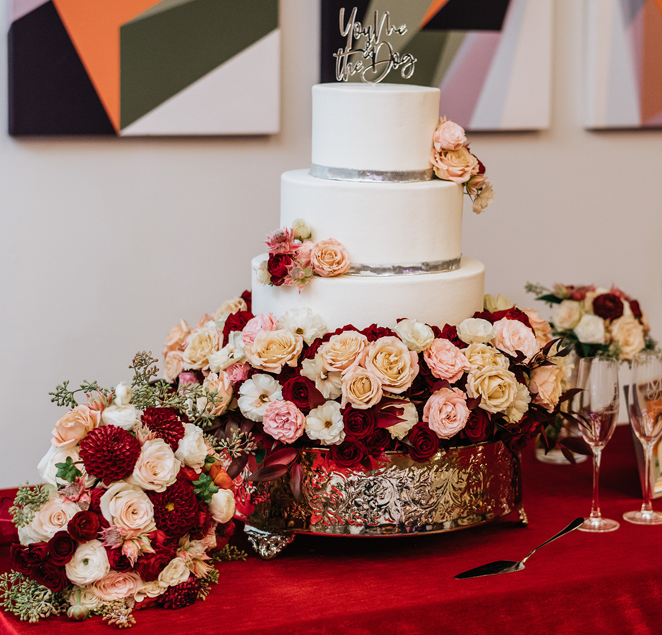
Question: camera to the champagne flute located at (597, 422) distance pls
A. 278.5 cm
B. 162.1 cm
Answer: B

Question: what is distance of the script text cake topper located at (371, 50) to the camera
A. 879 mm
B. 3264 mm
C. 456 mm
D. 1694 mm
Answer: D

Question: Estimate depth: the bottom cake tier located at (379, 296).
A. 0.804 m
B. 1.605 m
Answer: B

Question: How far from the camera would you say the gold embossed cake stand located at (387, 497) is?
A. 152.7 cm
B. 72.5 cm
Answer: A

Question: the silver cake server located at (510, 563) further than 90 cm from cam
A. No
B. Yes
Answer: B

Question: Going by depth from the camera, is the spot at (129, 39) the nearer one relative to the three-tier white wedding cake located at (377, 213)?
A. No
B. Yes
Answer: A

